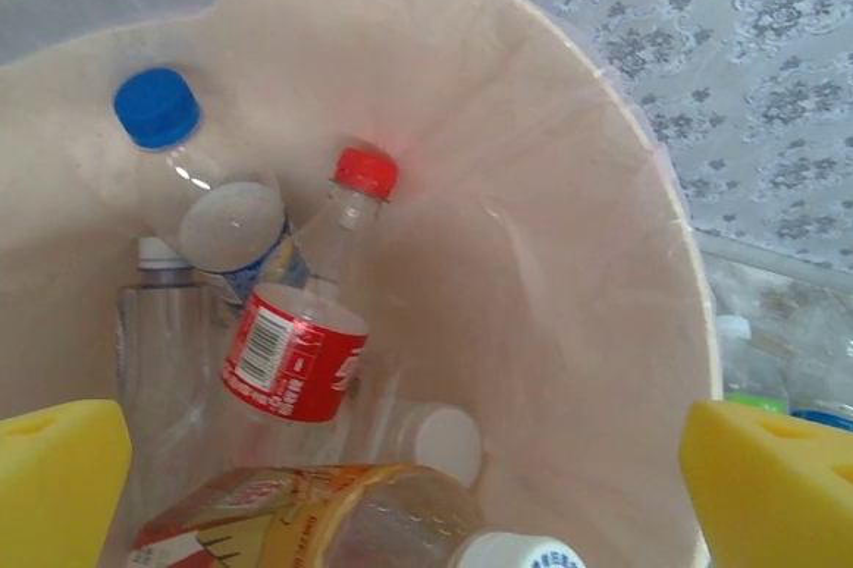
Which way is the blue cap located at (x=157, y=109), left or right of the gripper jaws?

left

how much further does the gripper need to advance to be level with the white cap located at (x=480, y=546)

approx. 1.4 cm

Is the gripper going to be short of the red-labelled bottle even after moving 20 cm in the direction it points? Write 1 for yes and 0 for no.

0

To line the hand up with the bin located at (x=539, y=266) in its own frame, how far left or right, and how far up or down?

5.2 cm to the right, 3.9 cm down

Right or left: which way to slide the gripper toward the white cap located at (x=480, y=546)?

right

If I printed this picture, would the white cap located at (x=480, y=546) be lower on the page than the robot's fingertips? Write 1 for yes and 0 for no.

1

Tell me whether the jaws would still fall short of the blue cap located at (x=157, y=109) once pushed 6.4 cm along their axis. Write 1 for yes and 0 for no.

1

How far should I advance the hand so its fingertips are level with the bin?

approx. 12.1 cm

